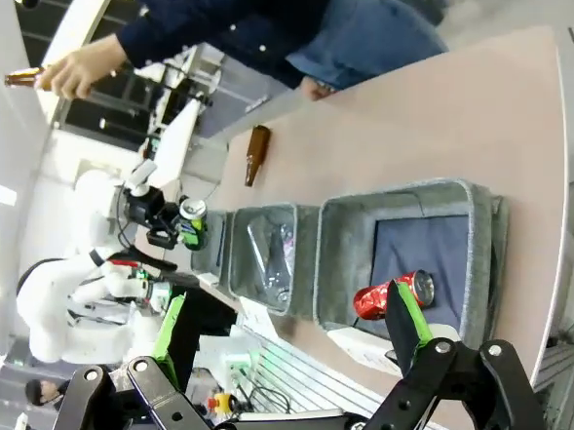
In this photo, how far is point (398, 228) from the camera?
1.855 ft

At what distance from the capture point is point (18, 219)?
4.214m

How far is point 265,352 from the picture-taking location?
101.7cm

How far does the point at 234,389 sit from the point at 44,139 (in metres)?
5.612

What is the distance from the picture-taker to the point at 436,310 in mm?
464

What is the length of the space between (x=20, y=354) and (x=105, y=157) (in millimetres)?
3545

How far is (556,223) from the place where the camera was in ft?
1.123

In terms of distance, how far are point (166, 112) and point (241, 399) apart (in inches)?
170.49

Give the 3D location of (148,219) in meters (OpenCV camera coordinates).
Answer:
(-0.294, 0.010, 0.714)

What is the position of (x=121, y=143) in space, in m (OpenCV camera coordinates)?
(-2.843, -1.223, 5.550)

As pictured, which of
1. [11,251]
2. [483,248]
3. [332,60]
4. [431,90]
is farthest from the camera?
[11,251]

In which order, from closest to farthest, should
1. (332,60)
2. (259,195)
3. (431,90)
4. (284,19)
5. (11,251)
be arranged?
(431,90) < (284,19) < (332,60) < (259,195) < (11,251)

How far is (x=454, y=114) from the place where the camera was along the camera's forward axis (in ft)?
1.701

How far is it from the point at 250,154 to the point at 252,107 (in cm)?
257.4

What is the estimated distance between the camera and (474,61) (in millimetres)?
495

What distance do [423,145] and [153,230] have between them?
568 mm

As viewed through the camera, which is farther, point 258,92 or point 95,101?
point 95,101

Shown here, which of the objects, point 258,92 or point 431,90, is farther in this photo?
point 258,92

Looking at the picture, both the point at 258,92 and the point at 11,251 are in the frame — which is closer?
the point at 258,92

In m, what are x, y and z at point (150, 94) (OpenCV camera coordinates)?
(-2.362, -2.097, 5.593)

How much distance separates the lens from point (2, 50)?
2.213 m

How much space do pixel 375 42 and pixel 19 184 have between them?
16.637ft

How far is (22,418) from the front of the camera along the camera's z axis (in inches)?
19.13
